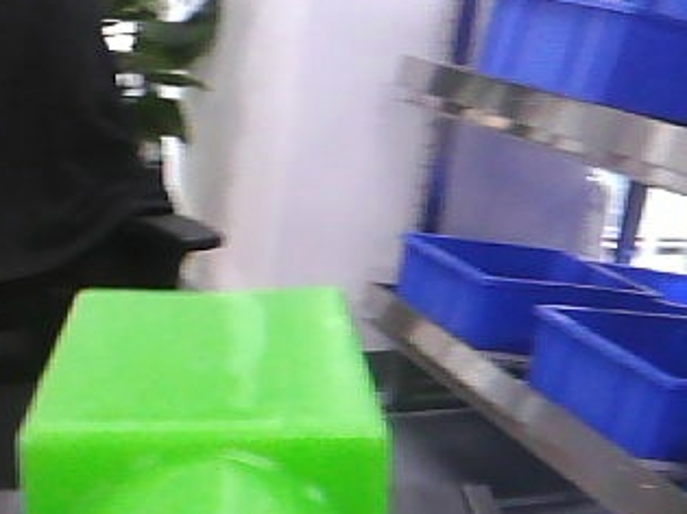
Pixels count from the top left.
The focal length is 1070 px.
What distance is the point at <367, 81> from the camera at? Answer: Roughly 2415mm
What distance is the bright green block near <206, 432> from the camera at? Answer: Roughly 86mm
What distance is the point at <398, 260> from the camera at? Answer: Roughly 2548mm
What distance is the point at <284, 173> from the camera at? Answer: Roughly 2396mm
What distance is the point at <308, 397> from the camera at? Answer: Roughly 92mm
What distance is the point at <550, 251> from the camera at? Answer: Roughly 2511mm
